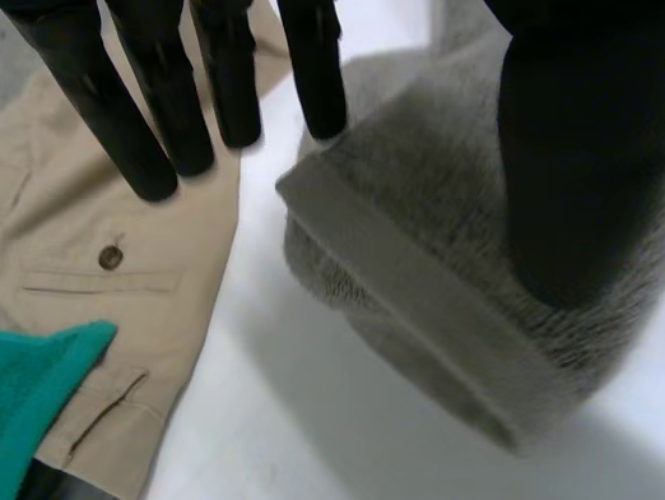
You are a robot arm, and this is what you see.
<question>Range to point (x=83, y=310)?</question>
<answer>0.291 m</answer>
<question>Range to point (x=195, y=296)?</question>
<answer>0.264 m</answer>
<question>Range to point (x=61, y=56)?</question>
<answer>0.097 m</answer>
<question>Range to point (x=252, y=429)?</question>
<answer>0.207 m</answer>
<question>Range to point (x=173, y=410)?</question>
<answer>0.224 m</answer>
